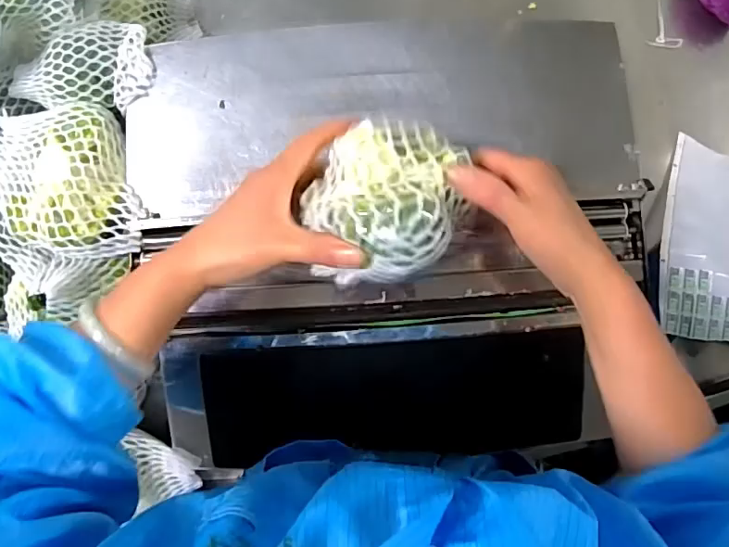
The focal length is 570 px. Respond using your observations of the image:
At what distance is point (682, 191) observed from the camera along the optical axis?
65.2cm

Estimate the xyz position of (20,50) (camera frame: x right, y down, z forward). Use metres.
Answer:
(-0.383, -0.249, 0.518)

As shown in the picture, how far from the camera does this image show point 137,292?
1.186 ft

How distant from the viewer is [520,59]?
502 mm

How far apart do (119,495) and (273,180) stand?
0.245 meters

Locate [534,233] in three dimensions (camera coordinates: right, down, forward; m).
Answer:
(0.106, -0.024, 0.344)

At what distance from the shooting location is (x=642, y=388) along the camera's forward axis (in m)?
0.346

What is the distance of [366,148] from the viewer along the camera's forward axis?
0.374m

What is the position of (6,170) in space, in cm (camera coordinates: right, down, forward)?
(-35.4, -10.0, 47.7)

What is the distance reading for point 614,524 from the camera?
0.291m

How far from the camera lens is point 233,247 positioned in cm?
35.5

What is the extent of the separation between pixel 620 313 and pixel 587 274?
1.40 inches

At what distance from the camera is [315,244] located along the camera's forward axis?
346 millimetres

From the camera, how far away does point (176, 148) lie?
493 millimetres

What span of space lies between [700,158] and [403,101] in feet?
1.485
